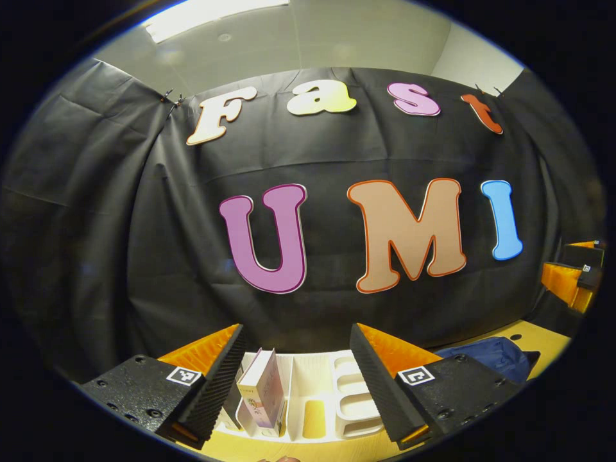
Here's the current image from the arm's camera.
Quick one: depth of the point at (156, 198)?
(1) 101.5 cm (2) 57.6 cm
2

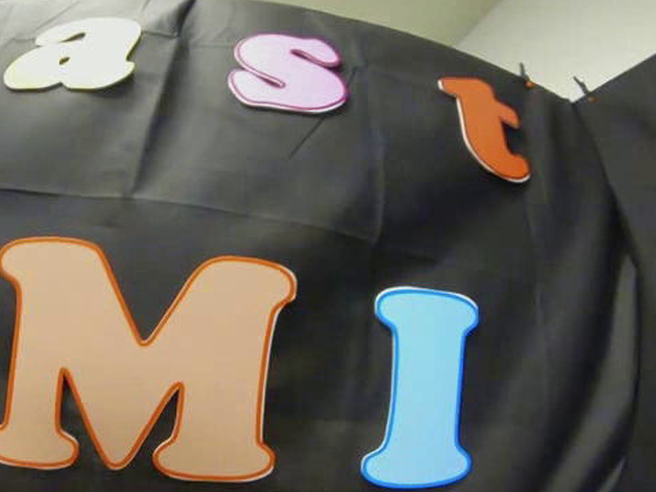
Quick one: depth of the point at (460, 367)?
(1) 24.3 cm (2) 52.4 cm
2

